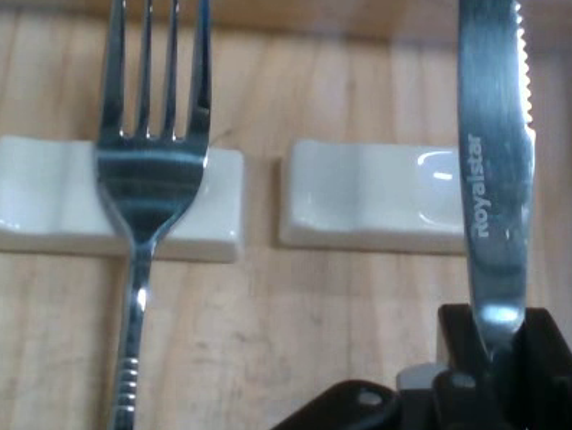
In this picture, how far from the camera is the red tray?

I don't see a red tray.

Camera-to-knife range?

Somewhere near 17.4 cm.

If I drew a straight line from the spot at pixel (157, 280) to the spot at pixel (571, 130), how long would it be?

15.3 cm

How far away from the viewer does the fork sit?

Close to 26.0 cm.

Work out how far the spot at pixel (536, 424) is from the camera's viewpoint.

Close to 15.2 cm.

